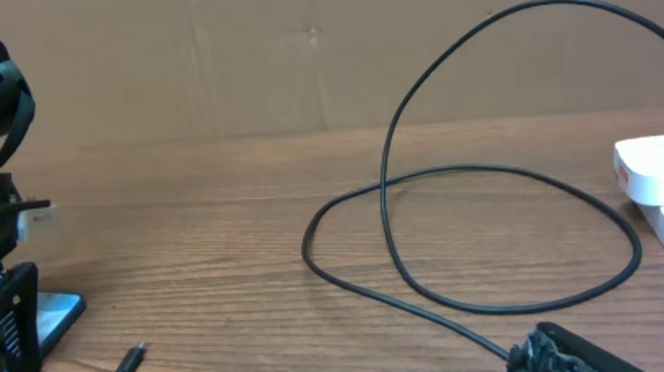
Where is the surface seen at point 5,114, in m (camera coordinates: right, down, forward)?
(-0.212, -0.046, 0.317)

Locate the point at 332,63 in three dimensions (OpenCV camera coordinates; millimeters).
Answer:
(0, -145, 620)

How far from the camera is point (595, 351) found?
8.7cm

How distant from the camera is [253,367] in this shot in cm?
33.9

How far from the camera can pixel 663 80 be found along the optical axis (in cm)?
56.8

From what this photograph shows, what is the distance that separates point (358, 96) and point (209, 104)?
0.646ft

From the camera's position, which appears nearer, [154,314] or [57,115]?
[154,314]

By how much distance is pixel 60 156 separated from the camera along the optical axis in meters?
0.732

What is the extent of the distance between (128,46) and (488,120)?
45.7cm

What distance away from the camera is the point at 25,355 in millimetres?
346

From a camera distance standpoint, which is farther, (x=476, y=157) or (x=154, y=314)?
(x=476, y=157)

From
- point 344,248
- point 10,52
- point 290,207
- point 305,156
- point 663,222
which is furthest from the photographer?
point 10,52

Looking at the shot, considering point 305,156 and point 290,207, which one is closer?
point 290,207

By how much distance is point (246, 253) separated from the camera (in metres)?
0.452

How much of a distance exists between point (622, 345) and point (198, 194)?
1.306 ft

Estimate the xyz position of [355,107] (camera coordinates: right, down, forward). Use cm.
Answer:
(2.7, -9.6, 64.1)

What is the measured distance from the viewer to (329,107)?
0.648 m

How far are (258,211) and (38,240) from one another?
0.242 meters

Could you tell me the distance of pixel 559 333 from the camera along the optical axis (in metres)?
0.094

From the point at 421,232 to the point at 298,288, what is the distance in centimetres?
11.3

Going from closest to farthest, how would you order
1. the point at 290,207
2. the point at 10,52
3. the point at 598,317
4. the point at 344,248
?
the point at 598,317, the point at 344,248, the point at 290,207, the point at 10,52

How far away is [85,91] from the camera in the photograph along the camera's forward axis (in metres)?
0.703

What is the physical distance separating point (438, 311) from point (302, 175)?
0.242 metres
